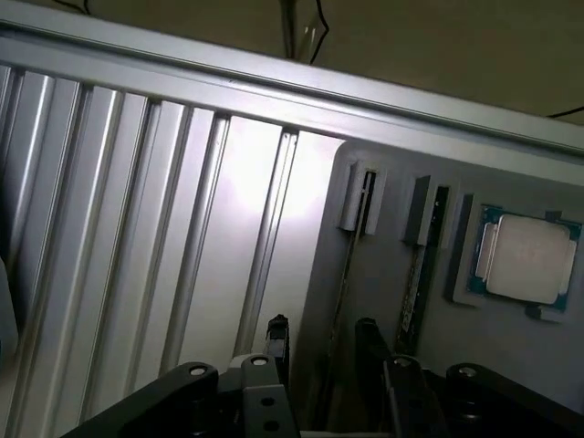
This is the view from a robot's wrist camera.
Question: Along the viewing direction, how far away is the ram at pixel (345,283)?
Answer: The ram at pixel (345,283) sits about 0.188 m away.

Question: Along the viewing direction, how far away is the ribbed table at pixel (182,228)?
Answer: The ribbed table at pixel (182,228) sits about 0.203 m away.

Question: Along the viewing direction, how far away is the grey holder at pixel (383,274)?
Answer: The grey holder at pixel (383,274) sits about 0.196 m away.

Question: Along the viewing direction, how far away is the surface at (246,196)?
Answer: The surface at (246,196) sits about 0.203 m away.

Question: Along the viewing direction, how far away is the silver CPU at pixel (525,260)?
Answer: The silver CPU at pixel (525,260) sits about 0.182 m away.

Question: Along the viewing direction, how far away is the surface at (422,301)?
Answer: The surface at (422,301) sits about 0.174 m away.

